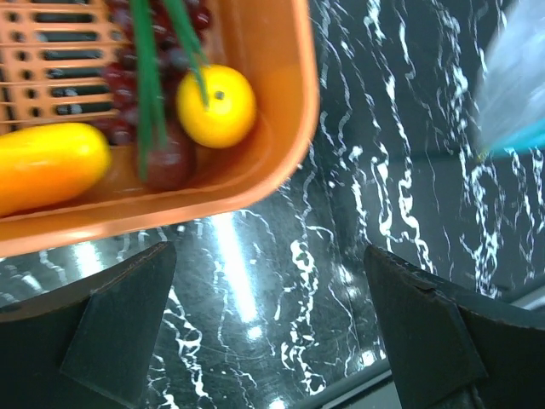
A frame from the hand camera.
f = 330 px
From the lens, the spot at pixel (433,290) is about 3.6 inches away.
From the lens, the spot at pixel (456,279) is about 19.7 inches away.
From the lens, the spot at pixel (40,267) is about 12.4 inches away.
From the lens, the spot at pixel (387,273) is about 4.8 inches away.
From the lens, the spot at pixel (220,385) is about 15.1 inches away.
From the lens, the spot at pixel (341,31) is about 16.1 inches away.
